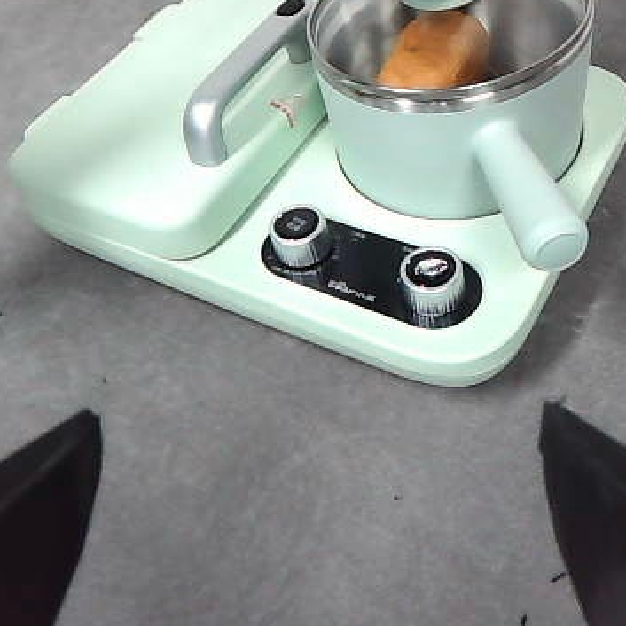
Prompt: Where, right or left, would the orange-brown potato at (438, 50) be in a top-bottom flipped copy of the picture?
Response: right

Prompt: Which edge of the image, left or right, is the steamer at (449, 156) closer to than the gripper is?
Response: right

